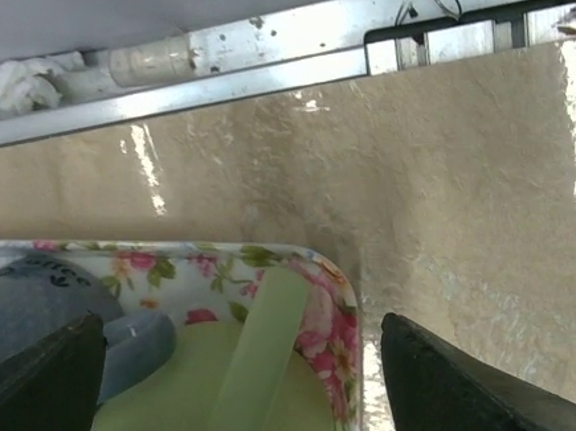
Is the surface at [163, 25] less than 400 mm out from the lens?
yes
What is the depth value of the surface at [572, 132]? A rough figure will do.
175 mm
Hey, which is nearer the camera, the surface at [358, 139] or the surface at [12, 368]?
the surface at [12, 368]
